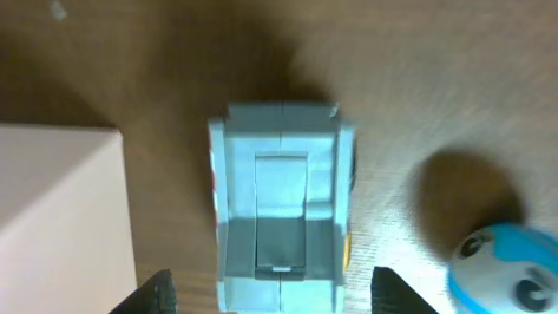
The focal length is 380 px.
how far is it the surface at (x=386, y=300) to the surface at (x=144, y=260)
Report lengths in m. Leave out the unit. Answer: 0.183
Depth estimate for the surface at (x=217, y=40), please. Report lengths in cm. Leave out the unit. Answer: 17.6
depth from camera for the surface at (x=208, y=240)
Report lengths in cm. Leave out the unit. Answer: 21.9
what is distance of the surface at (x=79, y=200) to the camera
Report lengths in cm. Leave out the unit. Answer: 15.7
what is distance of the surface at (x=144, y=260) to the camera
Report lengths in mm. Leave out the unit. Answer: 224
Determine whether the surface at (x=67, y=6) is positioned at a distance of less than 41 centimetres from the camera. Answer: yes
